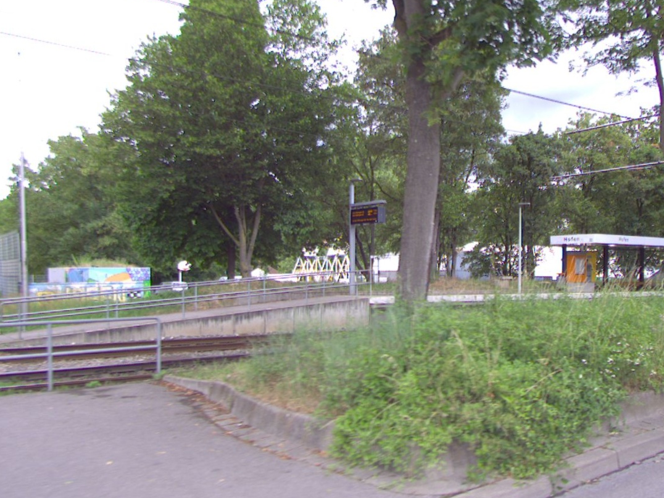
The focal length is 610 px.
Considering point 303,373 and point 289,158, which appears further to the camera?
point 289,158

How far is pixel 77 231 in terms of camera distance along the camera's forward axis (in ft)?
168

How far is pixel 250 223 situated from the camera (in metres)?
24.2

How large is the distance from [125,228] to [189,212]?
8.03ft

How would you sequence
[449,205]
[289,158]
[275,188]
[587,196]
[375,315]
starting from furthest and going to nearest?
[587,196]
[449,205]
[289,158]
[275,188]
[375,315]

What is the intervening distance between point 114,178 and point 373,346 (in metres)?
19.1

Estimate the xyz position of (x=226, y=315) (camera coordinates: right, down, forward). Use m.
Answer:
(-3.03, 1.85, 17.99)

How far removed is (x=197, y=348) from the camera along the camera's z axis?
48.5 feet

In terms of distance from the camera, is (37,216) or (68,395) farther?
(37,216)

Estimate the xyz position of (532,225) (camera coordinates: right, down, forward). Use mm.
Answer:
(10981, -1265, 32944)

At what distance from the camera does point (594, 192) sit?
35776 millimetres

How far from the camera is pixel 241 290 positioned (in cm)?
2083

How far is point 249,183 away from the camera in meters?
25.0

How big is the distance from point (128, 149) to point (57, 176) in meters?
42.3

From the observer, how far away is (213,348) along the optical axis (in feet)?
48.9

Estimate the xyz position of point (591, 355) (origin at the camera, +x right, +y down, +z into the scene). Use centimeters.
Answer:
(269, 105, 610)

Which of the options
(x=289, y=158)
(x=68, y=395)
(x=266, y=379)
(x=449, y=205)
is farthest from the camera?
(x=449, y=205)

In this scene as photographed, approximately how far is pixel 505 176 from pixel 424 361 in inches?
1248

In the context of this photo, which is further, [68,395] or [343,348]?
[68,395]

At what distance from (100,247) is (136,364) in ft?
147

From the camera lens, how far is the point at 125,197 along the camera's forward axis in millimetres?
21517

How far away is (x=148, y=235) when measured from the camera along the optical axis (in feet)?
77.7

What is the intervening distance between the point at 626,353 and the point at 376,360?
2.66m
